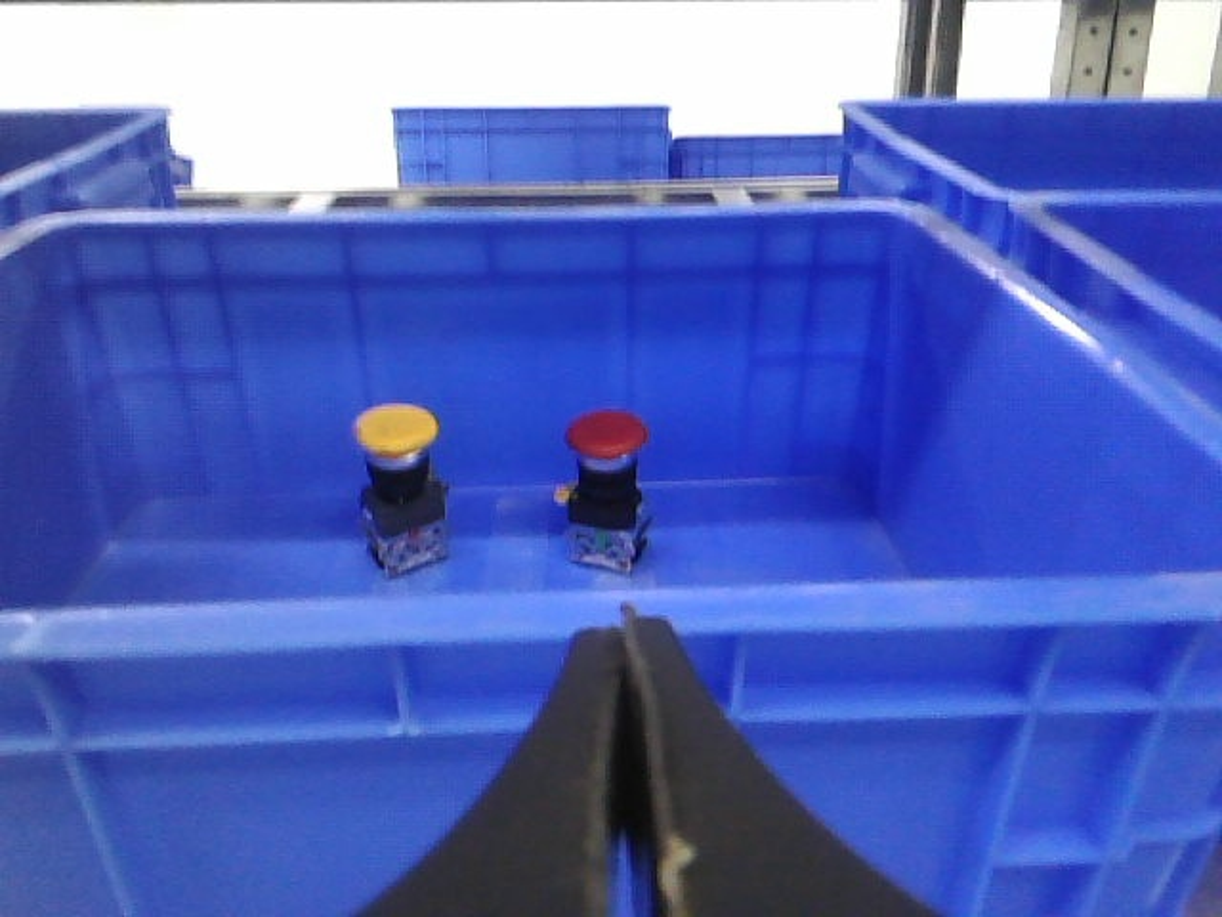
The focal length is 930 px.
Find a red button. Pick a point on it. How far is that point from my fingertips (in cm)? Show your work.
Where the fingertips would meet: at (623, 693), depth ≈ 11.7 cm
Red button: at (608, 436), depth ≈ 42.5 cm
Forward = object depth - fingertip depth = 42.5 - 11.7 = 30.8 cm
Right of the fingertips ≈ -0.5 cm
Down from the fingertips ≈ -3.3 cm
Total distance = √(forward² + right² + down²) = √(30.8² + (-0.5)² + (-3.3)²) = 31.0 cm
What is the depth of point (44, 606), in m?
0.411
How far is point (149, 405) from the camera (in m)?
0.476
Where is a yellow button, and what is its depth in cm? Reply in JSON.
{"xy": [398, 432], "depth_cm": 42.3}
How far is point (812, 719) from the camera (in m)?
0.188
